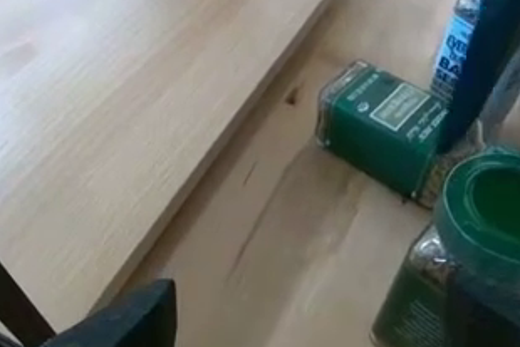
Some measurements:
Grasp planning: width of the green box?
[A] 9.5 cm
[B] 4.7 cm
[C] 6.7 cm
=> [C] 6.7 cm
